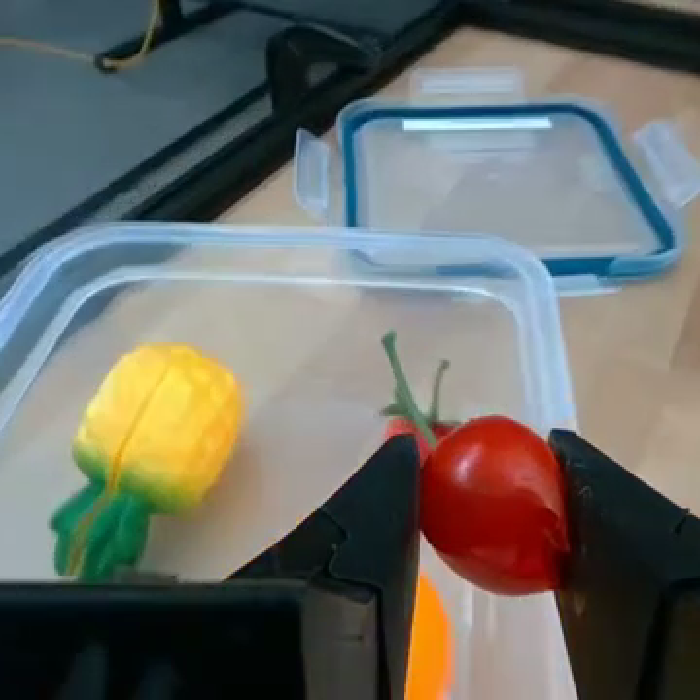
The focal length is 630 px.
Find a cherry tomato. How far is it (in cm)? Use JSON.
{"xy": [490, 475], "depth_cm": 9.0}
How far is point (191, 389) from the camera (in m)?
0.20
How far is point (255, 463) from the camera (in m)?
0.23
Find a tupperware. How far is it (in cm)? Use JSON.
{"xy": [473, 158], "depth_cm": 37.2}
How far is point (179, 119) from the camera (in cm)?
211.1
